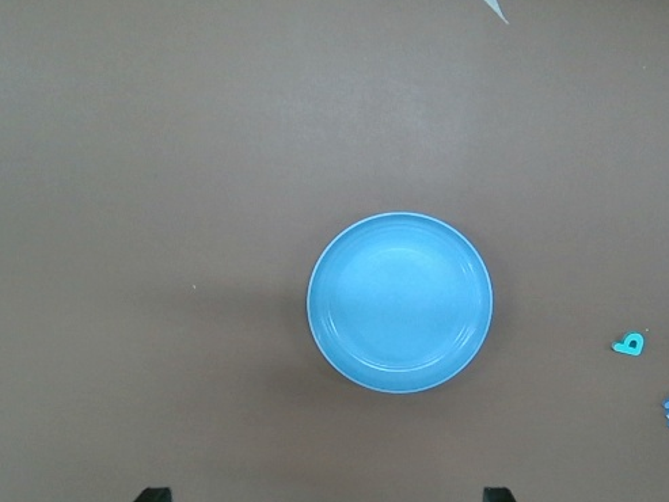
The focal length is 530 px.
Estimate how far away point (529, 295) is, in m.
0.581
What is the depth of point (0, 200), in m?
0.559
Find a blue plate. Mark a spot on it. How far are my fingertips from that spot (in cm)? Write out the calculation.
Where the fingertips would meet: at (329, 499), depth: about 16.4 cm
Blue plate: at (399, 293), depth: about 57.4 cm
Forward = object depth - fingertip depth = 57.4 - 16.4 = 41.0 cm
Right of the fingertips: about 5.1 cm
Down from the fingertips: about -6.9 cm
Distance = sqrt(forward^2 + right^2 + down^2) = sqrt(41.0^2 + 5.1^2 + (-6.9)^2) = 41.9 cm
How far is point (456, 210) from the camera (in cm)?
56.3
